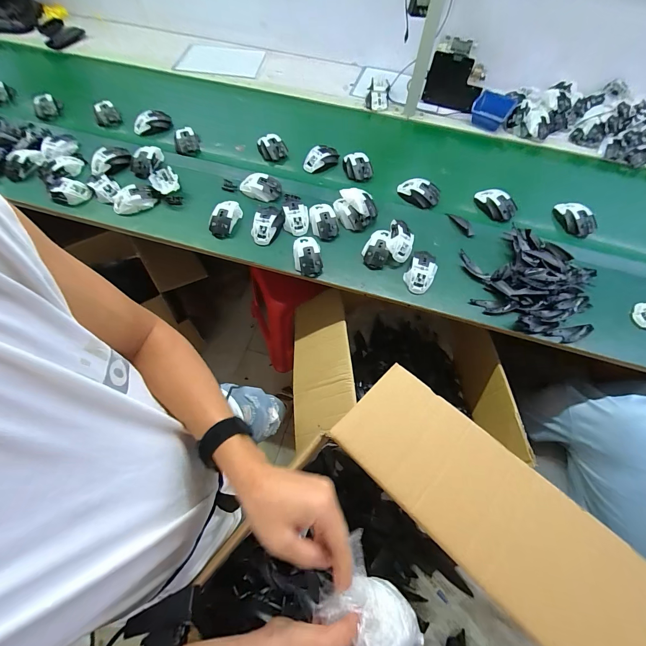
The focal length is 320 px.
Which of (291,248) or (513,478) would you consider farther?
(291,248)

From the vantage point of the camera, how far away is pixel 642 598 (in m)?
0.383

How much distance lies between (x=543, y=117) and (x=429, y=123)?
35.8cm

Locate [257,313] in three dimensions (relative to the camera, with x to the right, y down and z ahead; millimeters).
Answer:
(-304, -43, 1460)

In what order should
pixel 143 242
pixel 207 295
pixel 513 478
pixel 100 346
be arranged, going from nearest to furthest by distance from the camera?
pixel 100 346 → pixel 513 478 → pixel 143 242 → pixel 207 295

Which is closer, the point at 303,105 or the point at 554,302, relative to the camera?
the point at 554,302

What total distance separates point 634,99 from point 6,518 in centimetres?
182.0

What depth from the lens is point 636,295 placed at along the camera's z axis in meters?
0.775

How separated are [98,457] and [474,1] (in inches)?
61.63

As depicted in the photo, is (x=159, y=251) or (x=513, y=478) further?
(x=159, y=251)

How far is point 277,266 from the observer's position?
0.782 metres

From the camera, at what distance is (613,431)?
73.3 centimetres

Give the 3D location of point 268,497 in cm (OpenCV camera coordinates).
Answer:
(-5.2, 16.6, 30.1)

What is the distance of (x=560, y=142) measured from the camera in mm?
1051

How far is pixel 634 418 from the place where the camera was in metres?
0.718

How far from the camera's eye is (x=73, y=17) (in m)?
1.311

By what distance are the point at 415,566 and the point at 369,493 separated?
0.411ft

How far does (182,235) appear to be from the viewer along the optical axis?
0.831 meters

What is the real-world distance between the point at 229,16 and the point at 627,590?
177.9 cm

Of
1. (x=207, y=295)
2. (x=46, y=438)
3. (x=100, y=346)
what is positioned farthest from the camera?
(x=207, y=295)

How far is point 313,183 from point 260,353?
31.47 inches

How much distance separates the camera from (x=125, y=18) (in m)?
1.255

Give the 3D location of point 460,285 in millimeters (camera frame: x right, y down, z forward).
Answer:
(337, -92, 775)
